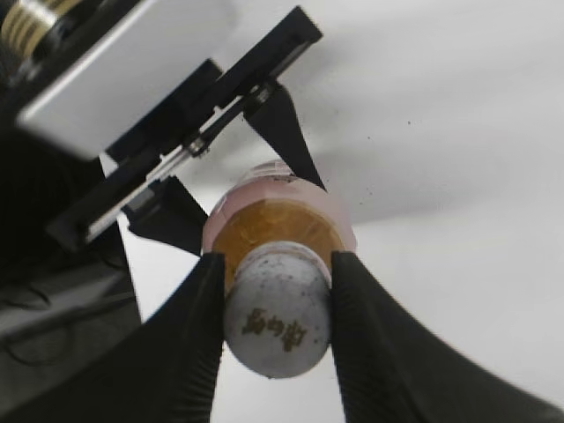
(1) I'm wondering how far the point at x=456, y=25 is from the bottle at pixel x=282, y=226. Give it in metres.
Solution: 0.253 m
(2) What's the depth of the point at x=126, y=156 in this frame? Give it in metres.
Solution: 0.182 m
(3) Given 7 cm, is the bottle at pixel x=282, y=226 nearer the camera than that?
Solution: no
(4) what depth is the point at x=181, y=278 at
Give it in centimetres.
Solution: 33.2 cm
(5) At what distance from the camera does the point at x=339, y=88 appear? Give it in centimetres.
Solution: 31.9 cm
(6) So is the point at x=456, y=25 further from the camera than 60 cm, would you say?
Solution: no
